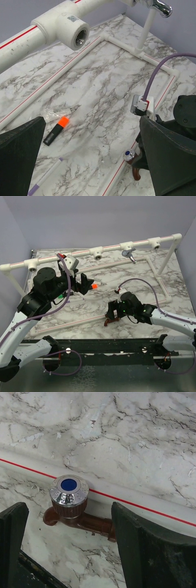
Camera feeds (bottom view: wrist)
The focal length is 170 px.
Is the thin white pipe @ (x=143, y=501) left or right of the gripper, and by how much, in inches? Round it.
right 3
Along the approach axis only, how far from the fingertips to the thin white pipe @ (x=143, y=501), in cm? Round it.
2
